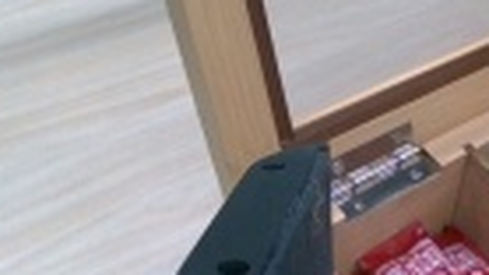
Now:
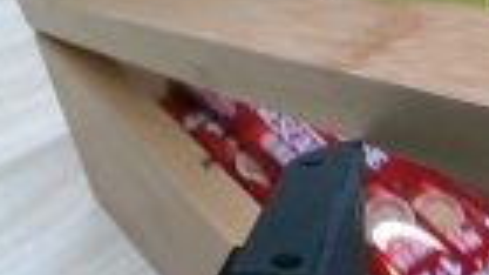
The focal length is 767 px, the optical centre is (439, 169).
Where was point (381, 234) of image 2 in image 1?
out of view
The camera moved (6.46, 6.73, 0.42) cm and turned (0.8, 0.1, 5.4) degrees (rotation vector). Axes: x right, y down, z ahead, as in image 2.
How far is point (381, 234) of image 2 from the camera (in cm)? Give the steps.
Same point in image 1: out of view, so can't triangulate
Depth ≈ 20.0 cm
